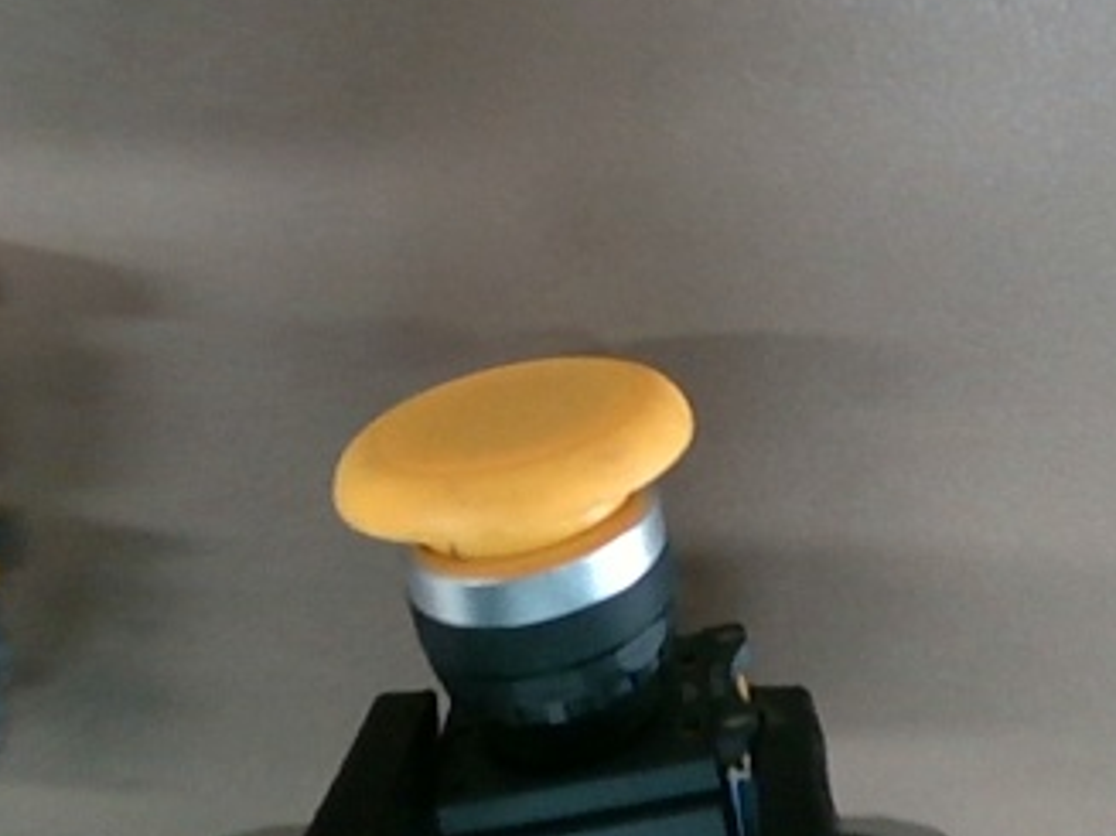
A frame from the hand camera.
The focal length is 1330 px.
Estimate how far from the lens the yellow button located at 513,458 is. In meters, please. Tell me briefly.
Its depth is about 0.143 m.

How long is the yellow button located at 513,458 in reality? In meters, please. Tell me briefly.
around 0.040 m

